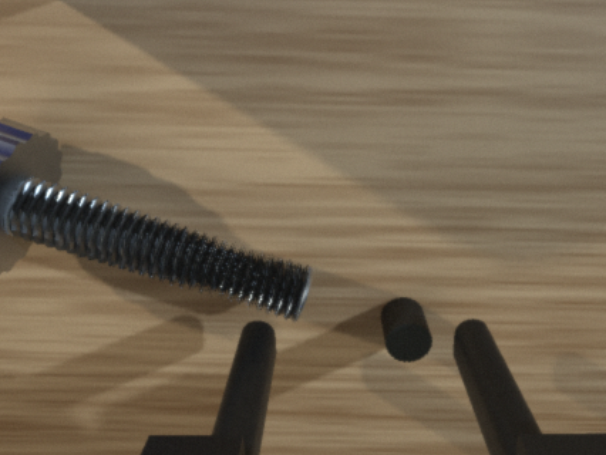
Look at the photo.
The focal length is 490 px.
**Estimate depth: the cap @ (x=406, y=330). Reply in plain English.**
The cap @ (x=406, y=330) is at a depth of 0.177 m.

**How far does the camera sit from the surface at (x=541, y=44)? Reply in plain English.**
The z-distance from the camera to the surface at (x=541, y=44) is 0.151 m.

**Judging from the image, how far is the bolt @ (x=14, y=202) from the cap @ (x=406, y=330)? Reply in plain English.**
The distance of the bolt @ (x=14, y=202) from the cap @ (x=406, y=330) is about 0.133 m.

